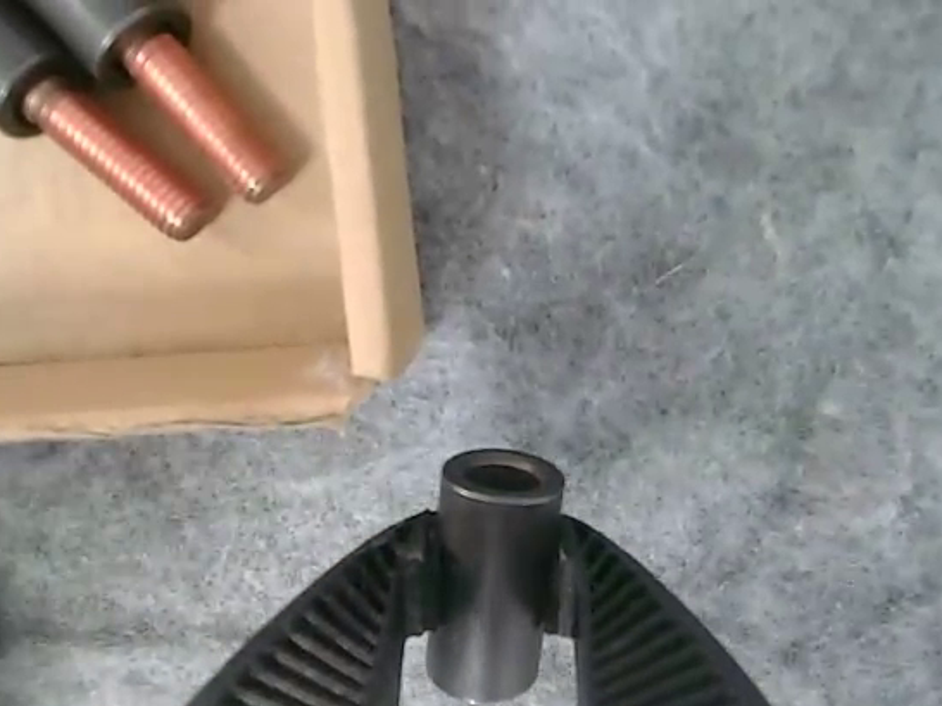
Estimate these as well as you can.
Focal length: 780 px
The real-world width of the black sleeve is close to 18 millimetres.
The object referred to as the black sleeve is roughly 40 millimetres long.
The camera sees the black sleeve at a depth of 118 millimetres.
